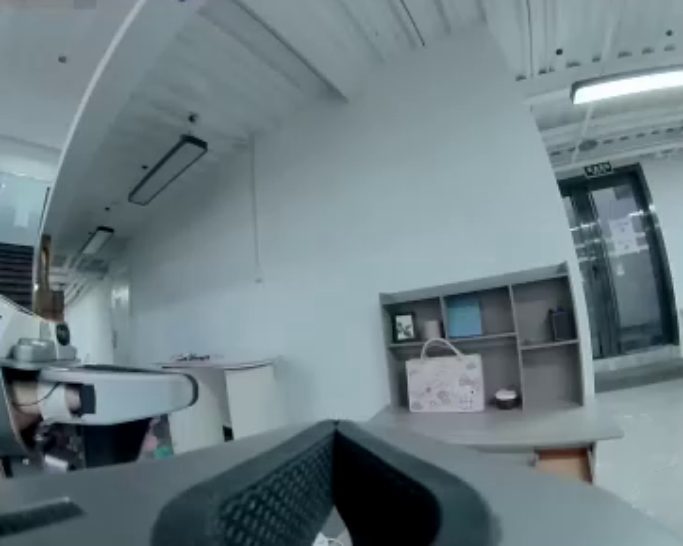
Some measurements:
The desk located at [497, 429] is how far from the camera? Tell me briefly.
Roughly 0.89 m.
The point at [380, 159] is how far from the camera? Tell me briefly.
Roughly 1.65 m.
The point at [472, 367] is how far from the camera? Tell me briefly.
Roughly 1.16 m.
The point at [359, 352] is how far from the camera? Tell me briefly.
Roughly 1.59 m.
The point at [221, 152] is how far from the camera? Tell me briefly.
Roughly 2.48 m.
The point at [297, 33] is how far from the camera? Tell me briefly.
Roughly 1.37 m.
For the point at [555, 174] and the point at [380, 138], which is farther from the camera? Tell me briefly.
I think the point at [555, 174].
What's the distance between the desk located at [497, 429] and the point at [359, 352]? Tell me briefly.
The distance is about 0.86 m.
